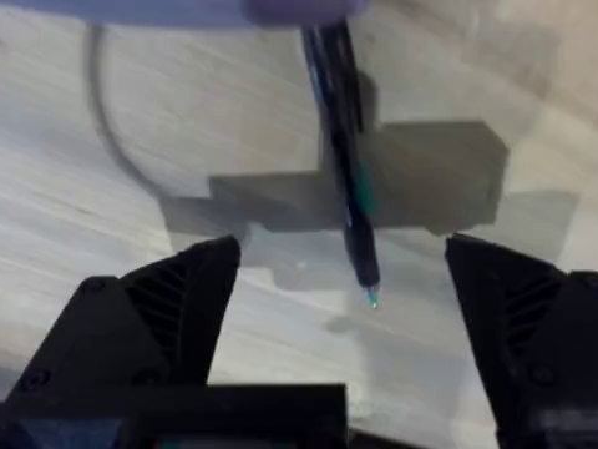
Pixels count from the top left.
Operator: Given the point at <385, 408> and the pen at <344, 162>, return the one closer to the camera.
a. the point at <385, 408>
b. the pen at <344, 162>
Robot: b
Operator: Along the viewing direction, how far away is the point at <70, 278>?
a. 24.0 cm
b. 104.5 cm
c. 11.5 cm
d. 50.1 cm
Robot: a
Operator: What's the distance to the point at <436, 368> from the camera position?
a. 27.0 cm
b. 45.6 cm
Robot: a
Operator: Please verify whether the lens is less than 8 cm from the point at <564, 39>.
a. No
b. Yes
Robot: a
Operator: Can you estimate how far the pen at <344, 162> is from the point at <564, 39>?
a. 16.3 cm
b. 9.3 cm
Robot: b
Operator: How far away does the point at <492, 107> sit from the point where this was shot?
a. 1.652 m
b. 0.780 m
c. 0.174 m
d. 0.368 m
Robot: c
